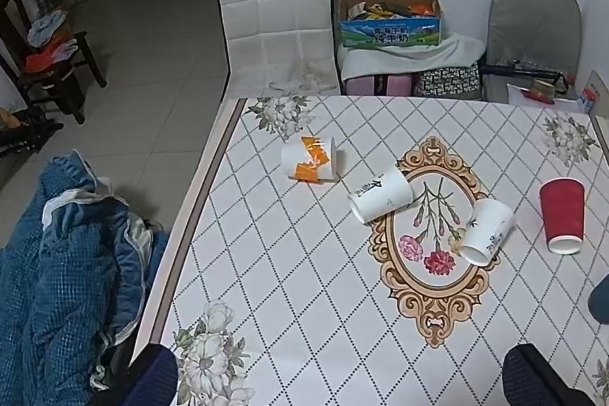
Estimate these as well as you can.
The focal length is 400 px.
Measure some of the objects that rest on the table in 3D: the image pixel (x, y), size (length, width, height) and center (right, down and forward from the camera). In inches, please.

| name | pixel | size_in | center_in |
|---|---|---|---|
| white paper cup | [492, 220] | [3.6, 2.7, 2.8] | [11.2, 1.9, 23.3] |
| white paper cup | [386, 193] | [3.9, 2.0, 2.7] | [4.9, 0.0, 25.8] |
| white paper cup | [308, 159] | [3.6, 2.1, 3.1] | [0.3, -2.7, 28.2] |

